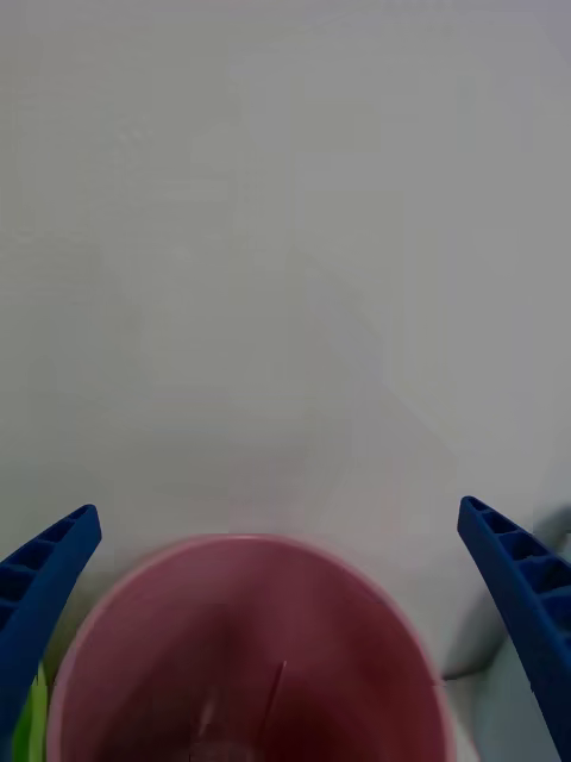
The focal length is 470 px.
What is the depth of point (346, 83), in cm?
17.5
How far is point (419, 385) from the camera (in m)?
0.256
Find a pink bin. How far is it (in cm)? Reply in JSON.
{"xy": [238, 643], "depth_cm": 29.0}
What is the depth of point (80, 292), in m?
0.185
